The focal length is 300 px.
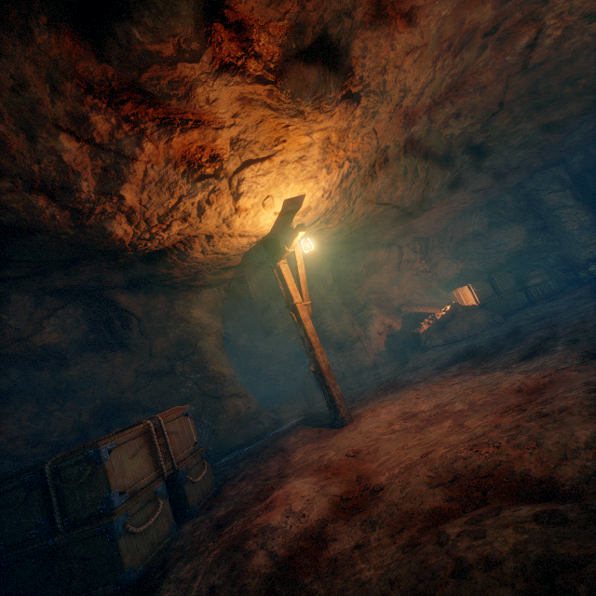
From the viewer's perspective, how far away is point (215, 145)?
4.25m

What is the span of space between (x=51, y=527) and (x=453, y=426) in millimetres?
5619

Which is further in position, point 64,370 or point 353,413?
point 64,370

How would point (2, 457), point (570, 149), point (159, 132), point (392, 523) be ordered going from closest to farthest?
point (392, 523)
point (159, 132)
point (2, 457)
point (570, 149)

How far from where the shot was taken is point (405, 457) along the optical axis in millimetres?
3785

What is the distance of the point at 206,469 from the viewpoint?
5.55 meters

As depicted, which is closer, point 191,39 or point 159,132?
point 191,39

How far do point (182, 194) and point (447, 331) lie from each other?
1122 centimetres

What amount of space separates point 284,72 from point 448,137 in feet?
18.6

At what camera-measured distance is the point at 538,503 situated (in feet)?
7.47

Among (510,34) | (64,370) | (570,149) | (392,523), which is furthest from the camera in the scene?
(570,149)

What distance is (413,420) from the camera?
200 inches

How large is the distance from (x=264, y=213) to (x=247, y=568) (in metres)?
5.30

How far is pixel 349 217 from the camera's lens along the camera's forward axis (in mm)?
8445

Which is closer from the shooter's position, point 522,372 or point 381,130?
point 522,372

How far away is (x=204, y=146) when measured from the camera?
4.21m

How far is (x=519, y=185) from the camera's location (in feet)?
44.9

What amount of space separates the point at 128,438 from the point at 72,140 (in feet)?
12.9

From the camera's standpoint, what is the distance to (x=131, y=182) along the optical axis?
402 centimetres

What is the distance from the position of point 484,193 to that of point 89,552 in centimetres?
1473

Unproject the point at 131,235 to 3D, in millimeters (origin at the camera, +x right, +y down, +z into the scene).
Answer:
(-2619, -990, 4695)

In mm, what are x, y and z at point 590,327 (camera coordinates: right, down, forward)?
(5951, 596, 6055)

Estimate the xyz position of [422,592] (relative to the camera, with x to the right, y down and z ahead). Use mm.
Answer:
(803, 1903, 1924)
